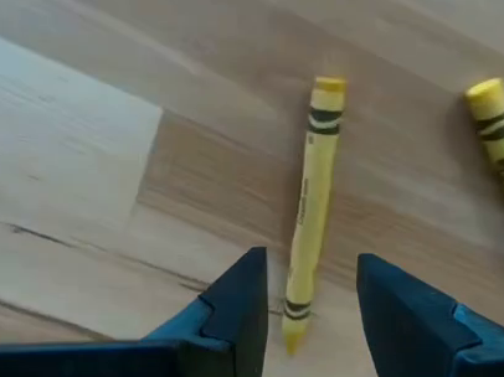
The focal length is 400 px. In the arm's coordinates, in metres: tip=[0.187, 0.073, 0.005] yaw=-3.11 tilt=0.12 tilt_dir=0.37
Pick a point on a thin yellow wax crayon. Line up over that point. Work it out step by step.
Thin yellow wax crayon: pixel (308, 211)
Going straight down, the gripper lands at: (323, 241)
Offset right in the image ~ -0.005 m
Offset up in the image ~ 0.009 m
Image right, in the arm's axes = (cos(yaw), sin(yaw)) = (cos(-3.11), sin(-3.11)) = (-1.000, -0.032)
Image up, in the arm's axes = (-sin(yaw), cos(yaw)) = (0.032, -1.000)
Move = offset right * image right + offset up * image up = -0.005 * (-1.000, -0.032) + 0.009 * (0.032, -1.000) = (0.005, -0.009) m
Target = tip + move = (0.187, 0.073) + (0.005, -0.009) = (0.192, 0.064) m
Distance to move = sqrt(0.005**2 + (-0.009)**2) = 0.010 m
Lined up before moving (within 0.02 m)? 0.010 < 0.02, so yes
